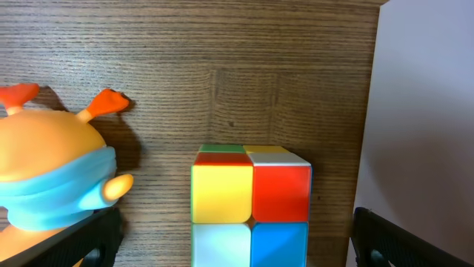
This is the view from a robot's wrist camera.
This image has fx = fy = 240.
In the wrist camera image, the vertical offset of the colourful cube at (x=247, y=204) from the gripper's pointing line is 0.1 inches up.
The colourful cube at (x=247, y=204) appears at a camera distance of 3.9 inches.
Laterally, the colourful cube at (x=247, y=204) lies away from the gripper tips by 0.2 inches to the right.
